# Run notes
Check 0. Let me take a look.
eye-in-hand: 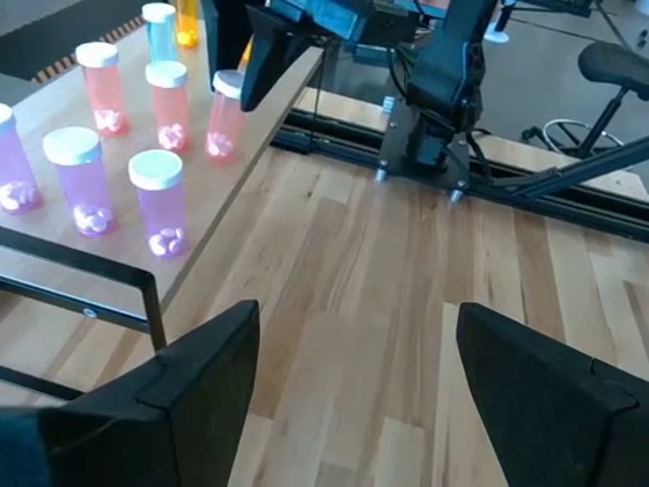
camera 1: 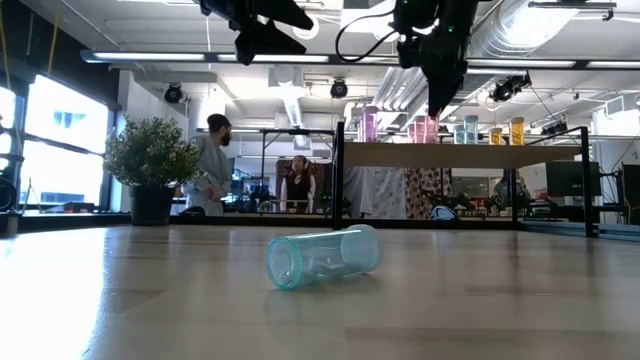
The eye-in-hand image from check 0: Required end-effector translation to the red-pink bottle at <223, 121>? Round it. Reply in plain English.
3 inches left, 1 inch up and 9 inches forward in the gripper frame.

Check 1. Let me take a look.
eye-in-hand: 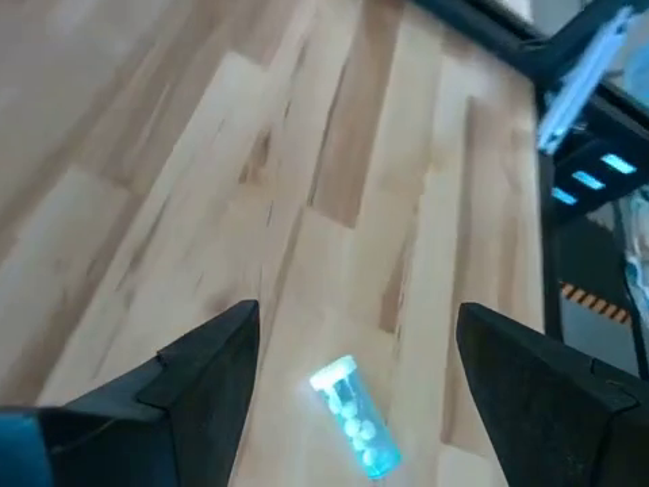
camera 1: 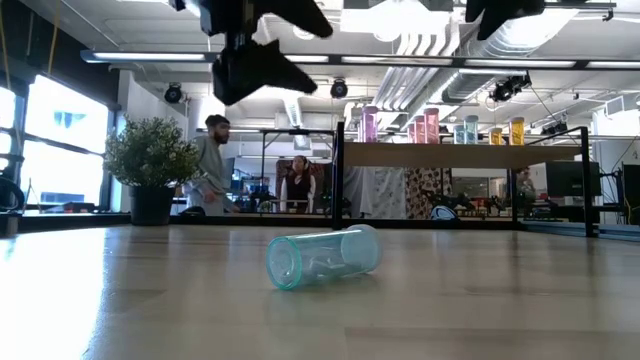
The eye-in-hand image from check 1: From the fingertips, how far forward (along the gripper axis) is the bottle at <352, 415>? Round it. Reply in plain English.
4 inches along the approach axis.

